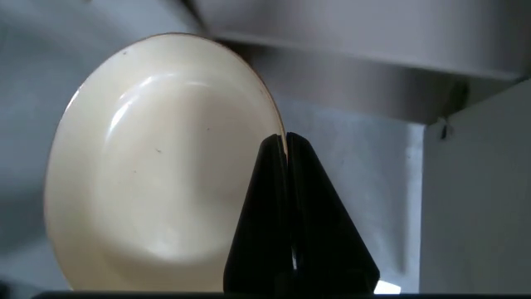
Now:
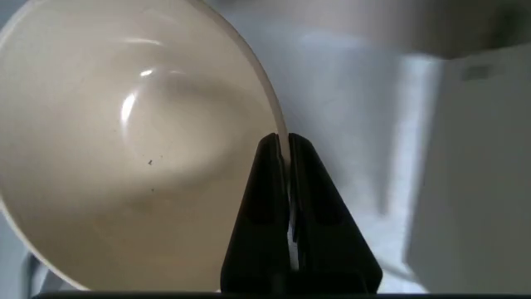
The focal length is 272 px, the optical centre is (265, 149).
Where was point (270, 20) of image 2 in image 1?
[294, 96]
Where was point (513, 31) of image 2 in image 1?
[463, 103]
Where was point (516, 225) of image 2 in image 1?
[469, 253]
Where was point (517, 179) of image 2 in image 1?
[467, 214]
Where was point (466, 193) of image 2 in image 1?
[444, 234]
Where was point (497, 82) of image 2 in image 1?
[455, 140]
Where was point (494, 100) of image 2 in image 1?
[455, 153]
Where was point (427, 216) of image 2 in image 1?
[425, 262]
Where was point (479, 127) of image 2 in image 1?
[449, 176]
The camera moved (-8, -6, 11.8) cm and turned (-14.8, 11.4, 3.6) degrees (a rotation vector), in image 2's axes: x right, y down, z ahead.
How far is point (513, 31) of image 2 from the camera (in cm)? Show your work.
In image 1: (463, 103)
Lens distortion: small
Corrected for the turn = (463, 103) rotated by (14.8, -11.4, -3.6) degrees = (397, 25)
Parallax in x = 397 - 513 = -116 px
Pixels from centre = 397 - 265 = 132 px
Depth = (focal length * move right - pixels from centre * move ahead) / parallax = (272 * (-8) - 132 * 11.8) / (-116) = (-2176 - 1557.6) / (-116) = -3733.6 / (-116) = 32.2 cm
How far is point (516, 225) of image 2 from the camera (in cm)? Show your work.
In image 1: (469, 253)
Lens distortion: small
Corrected for the turn = (469, 253) rotated by (14.8, -11.4, -3.6) degrees = (390, 162)
Parallax in x = 390 - 516 = -126 px
Pixels from centre = 390 - 265 = 125 px
Depth = (focal length * move right - pixels from centre * move ahead) / parallax = (272 * (-8) - 125 * 11.8) / (-126) = (-2176 - 1475) / (-126) = -3651 / (-126) = 29.0 cm
